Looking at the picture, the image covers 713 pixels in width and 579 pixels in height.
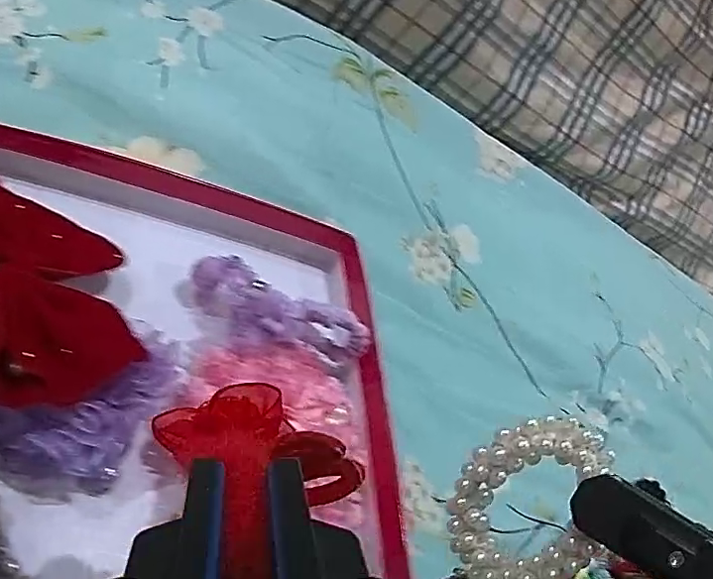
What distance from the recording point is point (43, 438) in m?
0.183

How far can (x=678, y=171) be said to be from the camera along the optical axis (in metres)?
0.630

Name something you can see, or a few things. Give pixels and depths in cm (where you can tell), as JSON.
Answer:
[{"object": "red-rimmed box", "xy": [356, 297], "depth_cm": 33.2}, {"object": "pink scrunchie", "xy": [321, 389], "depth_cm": 25.7}, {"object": "red fabric flower hair tie", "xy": [236, 433]}]

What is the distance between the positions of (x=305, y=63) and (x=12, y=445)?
12.95 inches

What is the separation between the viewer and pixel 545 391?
42.2cm

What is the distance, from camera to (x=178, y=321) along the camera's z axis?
278 mm

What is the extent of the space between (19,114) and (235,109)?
0.446ft

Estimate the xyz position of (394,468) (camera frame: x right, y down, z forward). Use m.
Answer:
(0.019, 0.080, 0.269)

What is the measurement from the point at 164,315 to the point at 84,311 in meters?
0.068

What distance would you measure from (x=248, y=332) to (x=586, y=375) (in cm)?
29.9

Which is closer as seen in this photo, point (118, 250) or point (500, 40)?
point (118, 250)

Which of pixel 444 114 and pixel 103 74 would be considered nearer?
pixel 103 74

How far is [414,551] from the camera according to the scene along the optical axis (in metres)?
0.283

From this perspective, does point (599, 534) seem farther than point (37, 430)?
No

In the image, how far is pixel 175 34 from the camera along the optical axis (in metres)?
0.370

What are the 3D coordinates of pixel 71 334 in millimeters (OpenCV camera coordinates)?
(-99, 15, 198)

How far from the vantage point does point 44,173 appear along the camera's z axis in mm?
270

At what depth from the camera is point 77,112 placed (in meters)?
0.306
